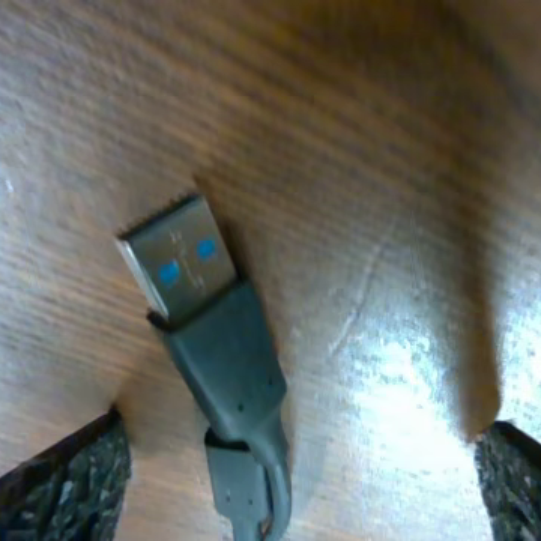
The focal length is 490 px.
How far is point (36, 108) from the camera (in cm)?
6.1
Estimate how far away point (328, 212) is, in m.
0.070
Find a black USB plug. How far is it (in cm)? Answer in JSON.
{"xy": [205, 316], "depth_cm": 7.3}
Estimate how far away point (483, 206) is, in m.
0.069
